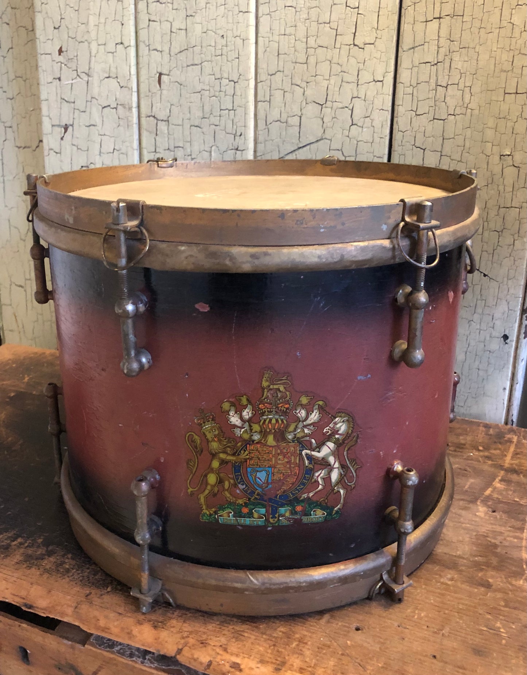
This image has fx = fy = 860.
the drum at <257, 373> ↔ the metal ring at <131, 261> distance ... 13.5 centimeters
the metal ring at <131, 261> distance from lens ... 67.2 centimeters
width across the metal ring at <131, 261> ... 4.1 centimeters
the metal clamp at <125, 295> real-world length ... 13.9 centimeters
